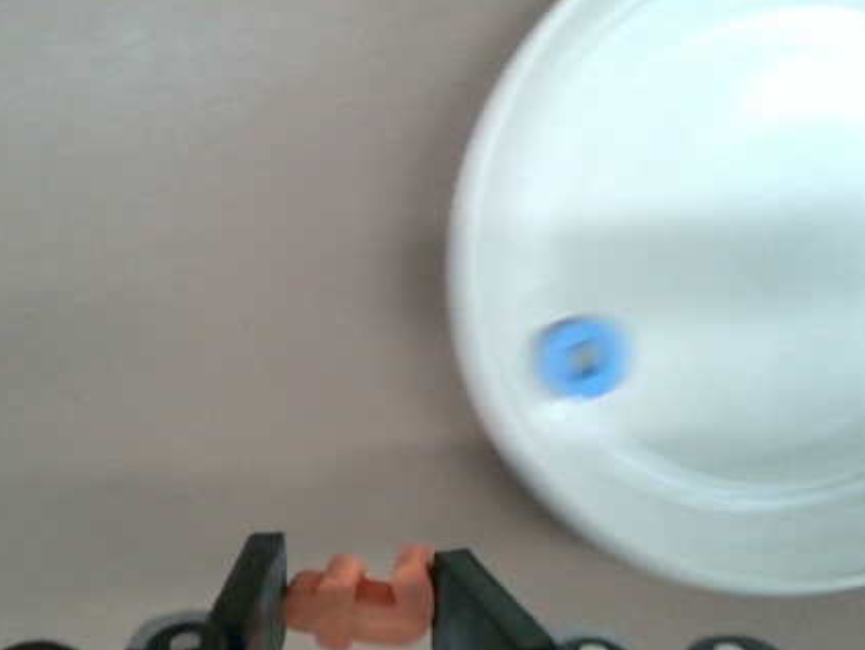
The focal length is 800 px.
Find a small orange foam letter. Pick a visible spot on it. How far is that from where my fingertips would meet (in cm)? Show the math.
Where the fingertips would meet: pixel (371, 583), depth ≈ 16.4 cm
Small orange foam letter: pixel (361, 599), depth ≈ 14.8 cm
Ahead = object depth - fingertip depth = 14.8 - 16.4 = -1.6 cm
Right of the fingertips ≈ -0.1 cm
Down from the fingertips ≈ -0.3 cm
Distance = √(ahead² + right² + down²) = √((-1.6)² + (-0.1)² + (-0.3)²) = 1.6 cm
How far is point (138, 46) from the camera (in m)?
0.235
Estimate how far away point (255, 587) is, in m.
0.137
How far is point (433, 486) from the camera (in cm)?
25.8
